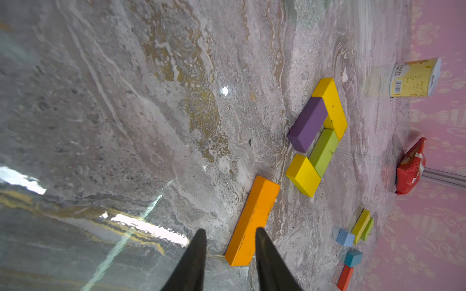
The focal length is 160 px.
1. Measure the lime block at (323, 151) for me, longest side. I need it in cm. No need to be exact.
close to 6 cm
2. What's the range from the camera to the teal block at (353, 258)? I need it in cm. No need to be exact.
42 cm from the camera.
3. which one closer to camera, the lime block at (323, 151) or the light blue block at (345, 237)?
Going with the lime block.
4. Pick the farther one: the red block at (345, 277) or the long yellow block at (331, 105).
The red block, I'd say.
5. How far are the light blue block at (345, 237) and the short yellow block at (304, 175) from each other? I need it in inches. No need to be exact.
roughly 11 in
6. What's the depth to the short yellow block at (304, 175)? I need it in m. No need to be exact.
0.21 m.
